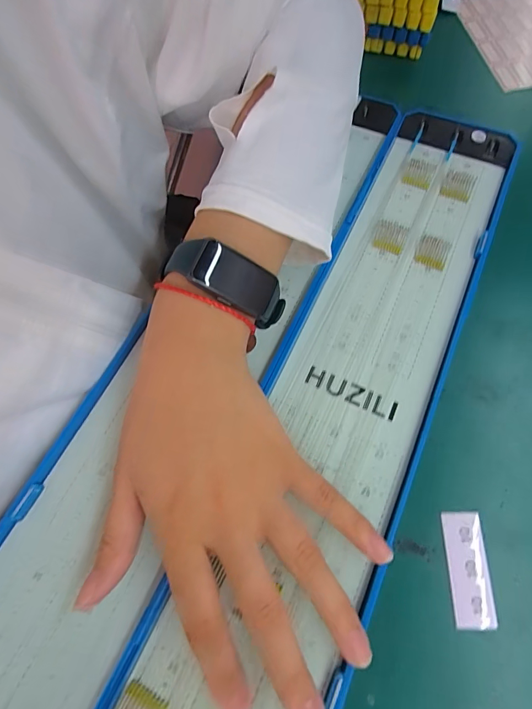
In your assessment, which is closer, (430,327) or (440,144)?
(430,327)

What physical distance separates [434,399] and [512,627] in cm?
10.5

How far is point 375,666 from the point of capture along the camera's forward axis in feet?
0.643

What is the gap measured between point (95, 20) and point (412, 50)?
0.271m

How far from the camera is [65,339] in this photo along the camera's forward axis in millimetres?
217

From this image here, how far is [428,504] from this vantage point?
0.694 ft

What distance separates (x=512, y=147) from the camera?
0.265m

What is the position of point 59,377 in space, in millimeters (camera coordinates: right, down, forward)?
(-109, 9, 225)

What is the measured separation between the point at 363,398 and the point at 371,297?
63 mm

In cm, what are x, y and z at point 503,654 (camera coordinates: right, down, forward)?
(10.7, 13.0, 19.3)

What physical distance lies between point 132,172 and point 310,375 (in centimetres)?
16.8

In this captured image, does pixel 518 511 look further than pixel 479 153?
No

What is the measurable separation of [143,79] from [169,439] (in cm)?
19.0

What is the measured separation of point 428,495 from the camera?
212 millimetres

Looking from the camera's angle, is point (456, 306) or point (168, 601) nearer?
point (168, 601)

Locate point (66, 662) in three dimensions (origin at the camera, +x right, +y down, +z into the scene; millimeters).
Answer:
(-88, 136, 206)

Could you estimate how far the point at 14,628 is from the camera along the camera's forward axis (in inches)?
8.38

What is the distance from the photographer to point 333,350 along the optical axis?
23.8 cm

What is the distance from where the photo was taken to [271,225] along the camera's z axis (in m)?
0.202

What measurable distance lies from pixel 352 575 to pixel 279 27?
27.7 centimetres

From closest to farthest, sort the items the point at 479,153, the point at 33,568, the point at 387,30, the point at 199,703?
the point at 199,703 → the point at 33,568 → the point at 479,153 → the point at 387,30

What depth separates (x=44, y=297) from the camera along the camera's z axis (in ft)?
0.672

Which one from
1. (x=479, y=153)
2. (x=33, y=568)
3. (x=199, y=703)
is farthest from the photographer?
(x=479, y=153)
